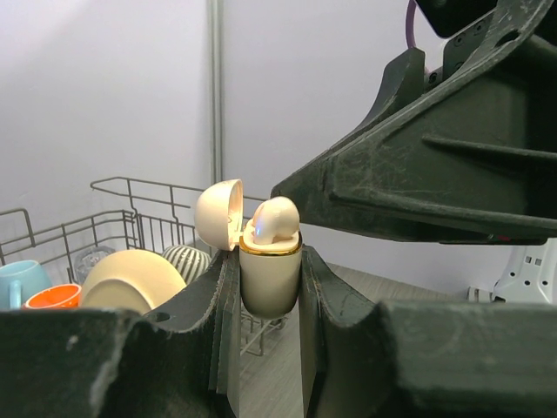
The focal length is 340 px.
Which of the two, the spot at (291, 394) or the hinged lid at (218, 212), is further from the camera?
That's the spot at (291, 394).

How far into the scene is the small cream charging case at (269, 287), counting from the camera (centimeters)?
Its depth is about 11.5 centimeters.

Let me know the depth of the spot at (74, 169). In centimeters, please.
It's 67.0 centimeters away.

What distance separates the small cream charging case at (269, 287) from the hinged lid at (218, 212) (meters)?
Roughly 0.030 meters.

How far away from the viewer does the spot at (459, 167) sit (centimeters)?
Around 10.4 centimeters.

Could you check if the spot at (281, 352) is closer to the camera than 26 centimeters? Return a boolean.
false

